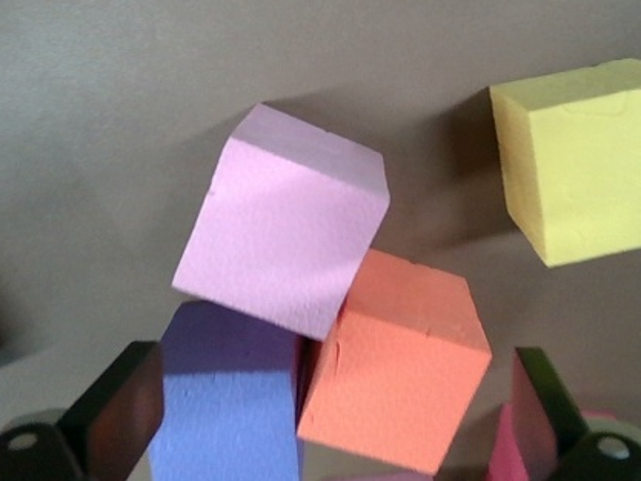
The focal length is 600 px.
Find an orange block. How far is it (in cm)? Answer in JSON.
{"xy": [395, 361], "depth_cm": 22.6}
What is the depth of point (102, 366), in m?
0.290
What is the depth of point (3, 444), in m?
0.102
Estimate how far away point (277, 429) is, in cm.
23.4
